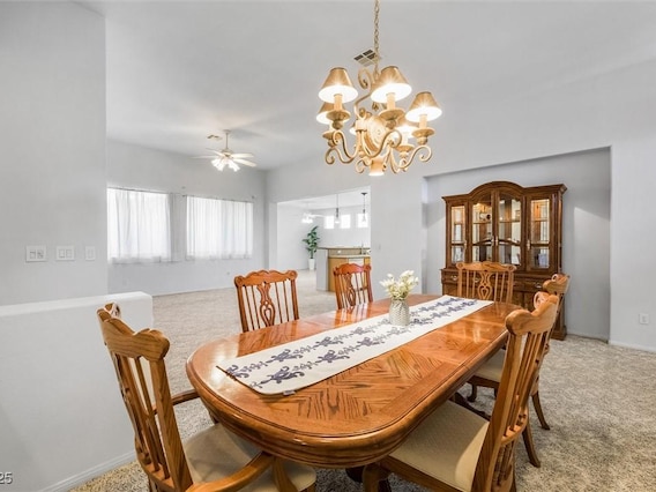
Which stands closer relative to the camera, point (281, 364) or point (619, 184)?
point (281, 364)

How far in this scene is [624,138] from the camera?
348 cm

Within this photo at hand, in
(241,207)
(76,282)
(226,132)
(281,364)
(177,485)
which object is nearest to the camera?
(177,485)

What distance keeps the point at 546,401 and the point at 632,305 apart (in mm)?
1992

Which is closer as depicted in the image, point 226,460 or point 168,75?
point 226,460

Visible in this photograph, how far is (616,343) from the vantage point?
11.6ft

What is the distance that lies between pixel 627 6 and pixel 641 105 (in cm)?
131

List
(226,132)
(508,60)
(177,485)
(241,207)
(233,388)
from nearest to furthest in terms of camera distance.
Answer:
(177,485) < (233,388) < (508,60) < (226,132) < (241,207)

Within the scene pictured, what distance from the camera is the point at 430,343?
149cm

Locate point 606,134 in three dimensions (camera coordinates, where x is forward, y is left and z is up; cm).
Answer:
(358, -300, 120)

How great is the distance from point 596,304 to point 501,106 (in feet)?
8.70

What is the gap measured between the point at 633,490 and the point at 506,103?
4060 millimetres

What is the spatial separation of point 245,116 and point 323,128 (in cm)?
124

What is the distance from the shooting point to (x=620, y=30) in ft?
9.35

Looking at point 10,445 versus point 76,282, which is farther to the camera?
point 76,282

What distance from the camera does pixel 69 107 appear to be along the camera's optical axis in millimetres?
2373

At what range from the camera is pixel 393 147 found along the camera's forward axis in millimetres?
2279

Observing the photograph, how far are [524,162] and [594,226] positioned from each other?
1092mm

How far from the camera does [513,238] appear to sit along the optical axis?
4099mm

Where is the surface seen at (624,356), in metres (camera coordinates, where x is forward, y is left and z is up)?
(3.25, -2.89, -1.08)

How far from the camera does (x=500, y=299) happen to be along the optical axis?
2.80m

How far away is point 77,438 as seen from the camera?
1506mm

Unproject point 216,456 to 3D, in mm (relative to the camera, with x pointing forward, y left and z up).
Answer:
(1094, 388, -729)
